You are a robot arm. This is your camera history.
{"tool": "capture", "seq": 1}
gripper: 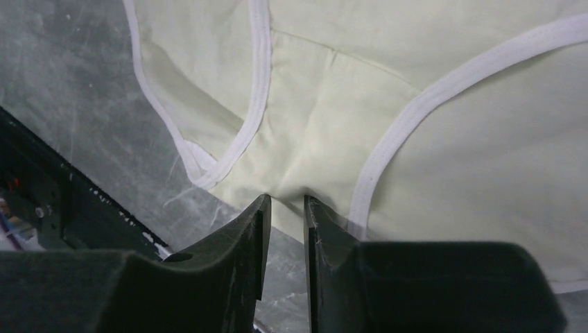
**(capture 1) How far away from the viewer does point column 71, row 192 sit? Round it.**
approximately 26cm

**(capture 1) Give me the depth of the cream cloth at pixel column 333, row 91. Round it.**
approximately 13cm

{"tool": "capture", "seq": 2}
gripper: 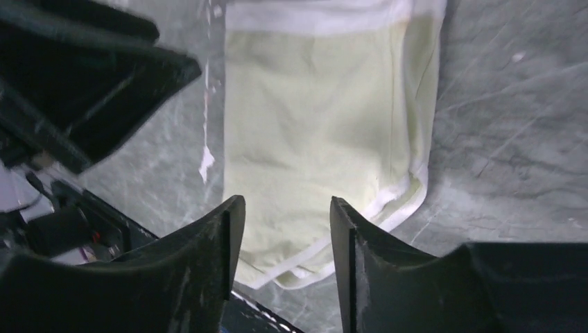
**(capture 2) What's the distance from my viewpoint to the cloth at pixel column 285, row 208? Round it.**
approximately 25cm

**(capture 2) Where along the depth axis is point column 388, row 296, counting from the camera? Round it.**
approximately 6cm

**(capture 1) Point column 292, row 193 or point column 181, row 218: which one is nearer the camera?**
point column 292, row 193

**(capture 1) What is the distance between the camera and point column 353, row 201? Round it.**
approximately 14cm

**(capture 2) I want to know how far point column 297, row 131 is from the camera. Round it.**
approximately 22cm

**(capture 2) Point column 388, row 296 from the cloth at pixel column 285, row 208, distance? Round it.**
approximately 19cm

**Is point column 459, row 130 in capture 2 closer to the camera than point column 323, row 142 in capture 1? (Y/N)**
N

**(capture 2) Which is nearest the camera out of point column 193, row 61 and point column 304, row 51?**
point column 193, row 61

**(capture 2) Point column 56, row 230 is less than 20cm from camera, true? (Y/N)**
N

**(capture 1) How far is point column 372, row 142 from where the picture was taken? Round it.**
approximately 13cm

